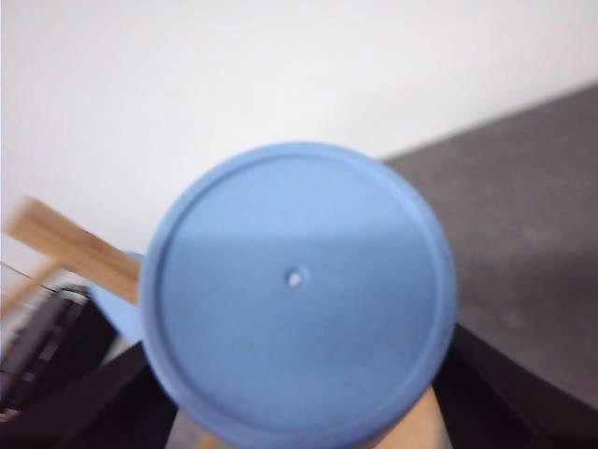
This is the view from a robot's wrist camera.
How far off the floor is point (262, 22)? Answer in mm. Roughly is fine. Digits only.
264
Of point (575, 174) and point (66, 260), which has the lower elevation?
point (575, 174)
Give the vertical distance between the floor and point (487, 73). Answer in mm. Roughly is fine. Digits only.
64
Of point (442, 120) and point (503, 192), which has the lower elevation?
point (503, 192)
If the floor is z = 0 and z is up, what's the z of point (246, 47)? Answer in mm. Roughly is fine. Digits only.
252
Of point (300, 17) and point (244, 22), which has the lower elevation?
point (300, 17)
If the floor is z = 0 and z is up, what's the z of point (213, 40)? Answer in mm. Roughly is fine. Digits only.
286
